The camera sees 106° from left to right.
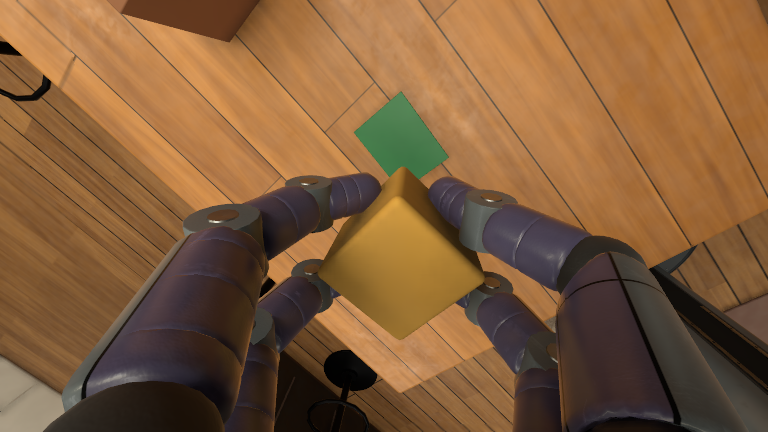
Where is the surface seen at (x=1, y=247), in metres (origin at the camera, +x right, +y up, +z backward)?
(-2.428, -0.200, -1.858)

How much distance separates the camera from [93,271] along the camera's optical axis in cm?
184.9

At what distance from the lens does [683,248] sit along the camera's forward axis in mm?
603

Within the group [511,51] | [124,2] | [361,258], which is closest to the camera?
[361,258]

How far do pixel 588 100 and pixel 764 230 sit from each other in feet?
5.126

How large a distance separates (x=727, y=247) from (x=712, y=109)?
4.458 feet

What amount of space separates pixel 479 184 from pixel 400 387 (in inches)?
25.05

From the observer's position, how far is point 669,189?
0.563 m

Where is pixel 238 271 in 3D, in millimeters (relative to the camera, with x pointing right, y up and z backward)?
(-34, -13, -68)

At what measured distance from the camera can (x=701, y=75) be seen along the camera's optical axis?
488 millimetres

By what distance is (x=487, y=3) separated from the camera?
1.586ft

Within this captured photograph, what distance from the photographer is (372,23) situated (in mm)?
512

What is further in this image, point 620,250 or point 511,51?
point 511,51

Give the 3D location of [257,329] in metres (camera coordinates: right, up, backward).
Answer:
(-0.046, -0.041, -0.106)

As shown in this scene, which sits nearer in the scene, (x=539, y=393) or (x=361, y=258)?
(x=539, y=393)

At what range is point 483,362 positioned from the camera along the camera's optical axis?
5.830ft

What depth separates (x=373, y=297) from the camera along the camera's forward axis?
0.399 ft

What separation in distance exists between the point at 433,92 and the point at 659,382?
0.564m

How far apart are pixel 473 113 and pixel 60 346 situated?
3.260 m

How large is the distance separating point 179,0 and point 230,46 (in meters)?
0.161

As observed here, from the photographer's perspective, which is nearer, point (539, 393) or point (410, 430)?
point (539, 393)

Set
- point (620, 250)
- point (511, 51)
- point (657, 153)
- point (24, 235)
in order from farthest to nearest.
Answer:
point (24, 235), point (657, 153), point (511, 51), point (620, 250)

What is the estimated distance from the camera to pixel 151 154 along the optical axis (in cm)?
65.7
